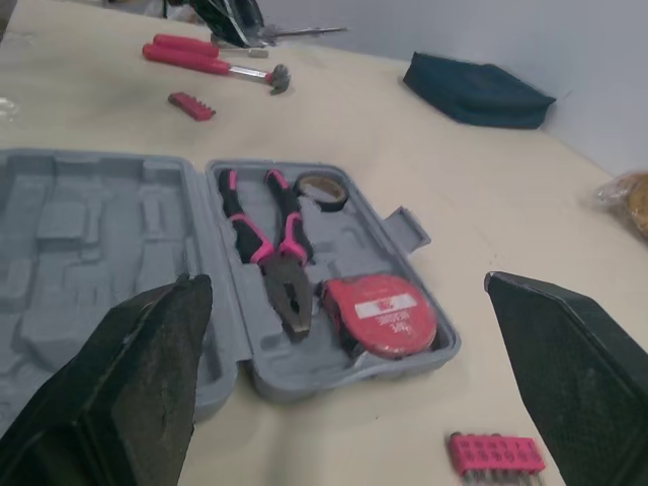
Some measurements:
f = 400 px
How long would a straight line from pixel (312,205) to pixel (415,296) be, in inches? Somewhere around 4.3 in.
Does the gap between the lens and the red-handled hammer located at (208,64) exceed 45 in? no
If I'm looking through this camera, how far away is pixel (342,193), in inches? Pixel (342,193) sits about 12.7 in away.
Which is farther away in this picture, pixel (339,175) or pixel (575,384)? Pixel (339,175) sits farther back.
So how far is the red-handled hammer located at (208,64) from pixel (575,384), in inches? Looks like 20.6 in.
